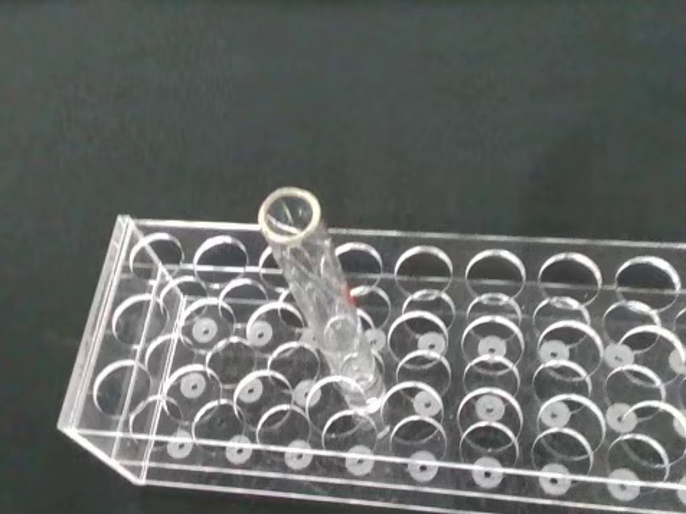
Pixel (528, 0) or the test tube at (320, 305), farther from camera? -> Pixel (528, 0).
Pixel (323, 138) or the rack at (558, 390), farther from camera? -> Pixel (323, 138).
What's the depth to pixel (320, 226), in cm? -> 22.5 cm.
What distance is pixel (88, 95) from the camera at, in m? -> 0.450 m.
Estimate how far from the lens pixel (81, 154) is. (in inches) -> 17.0 in.
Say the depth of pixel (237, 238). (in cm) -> 31.9 cm.
